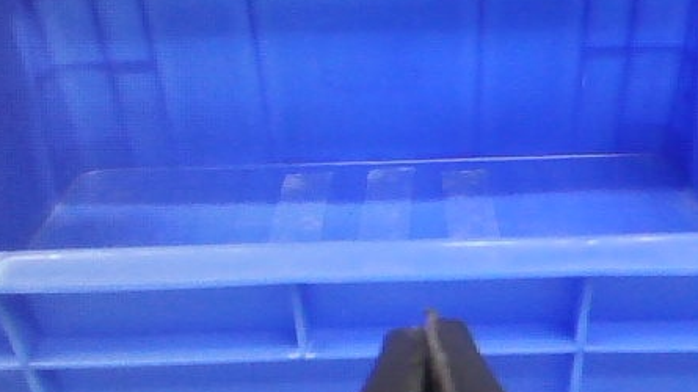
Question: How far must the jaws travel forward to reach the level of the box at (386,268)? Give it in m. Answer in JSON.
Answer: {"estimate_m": 0.06}

